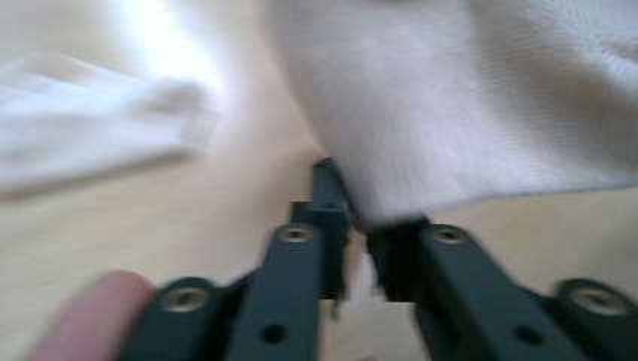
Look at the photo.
Please report the distance between the lens and the point at (536, 142).

3.6 inches

Please report the distance between the lens and the point at (310, 241).

2.9 inches

Please report the distance between the lens and the point at (197, 27).

10.5 inches

Please report the distance between the lens and the point at (130, 199).

6.2 inches

Please report the distance between the lens and the point at (271, 184).

6.7 inches

Please report the distance between the lens and the point at (340, 211).

3.2 inches

How far is the point at (476, 248) from me, looking through this camera?

2.8 inches

